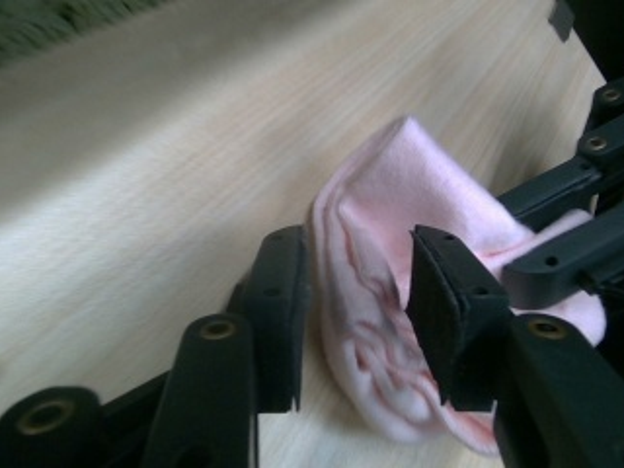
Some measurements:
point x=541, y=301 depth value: 113 mm
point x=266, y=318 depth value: 71 mm
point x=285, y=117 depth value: 133 mm
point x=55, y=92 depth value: 96 mm
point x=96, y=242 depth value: 93 mm
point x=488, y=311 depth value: 69 mm
